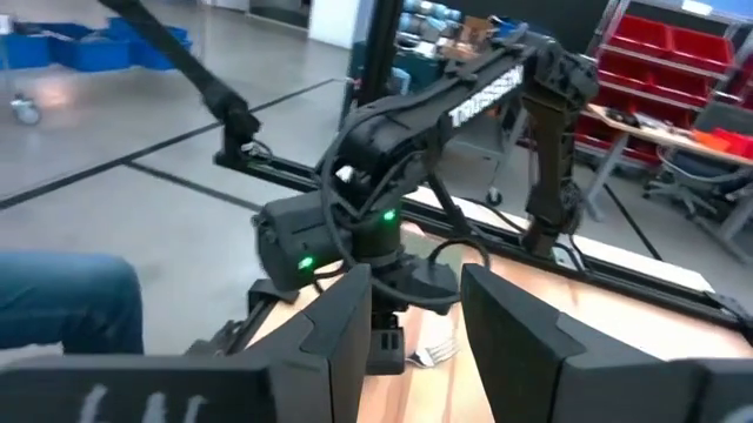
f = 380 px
### Are my fingertips within 7 inches of the fork?
No.

